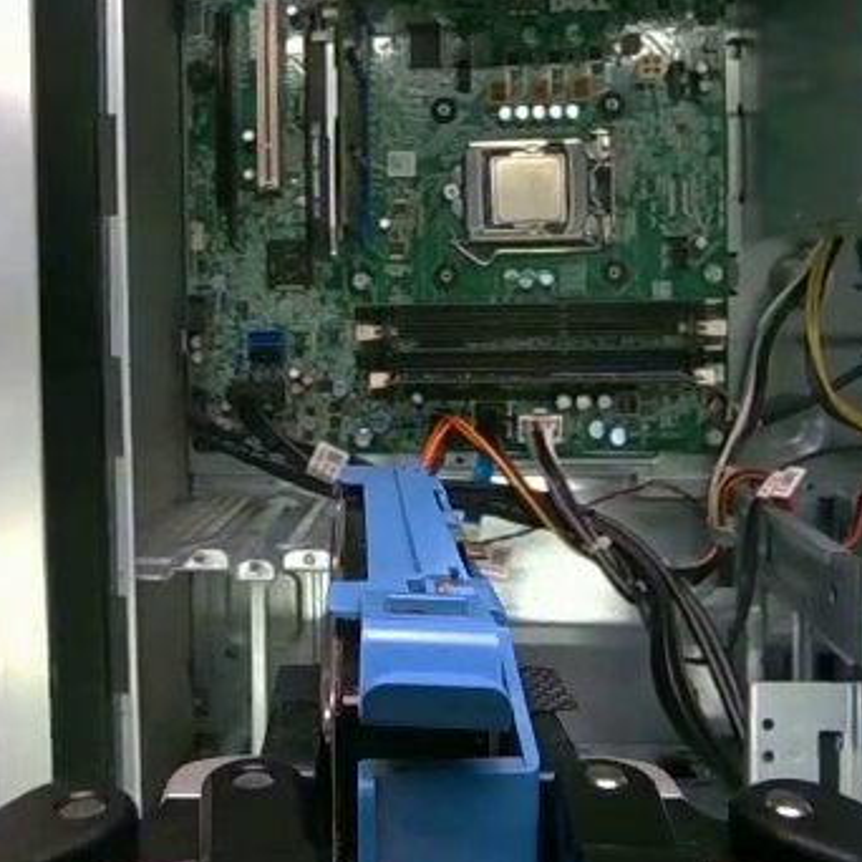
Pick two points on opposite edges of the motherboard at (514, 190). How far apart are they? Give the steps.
Physical size ≈ 24.5 cm
Edge pixels: (188, 187), (727, 193)
Size in pixels = √((727 − 188)² + (193 − 187)²) = 539 px
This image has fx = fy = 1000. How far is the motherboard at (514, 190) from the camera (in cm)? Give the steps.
Depth = focal length × physical size / size in pixels = 1000 × 24.5 / 539 = 45.5 cm
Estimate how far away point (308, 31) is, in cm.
45.6
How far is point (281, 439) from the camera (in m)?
0.405
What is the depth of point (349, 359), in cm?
46.2
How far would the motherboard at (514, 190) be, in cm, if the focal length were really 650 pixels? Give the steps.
Depth = focal length × physical size / size in pixels = 650 × 24.5 / 539 = 29.5 cm
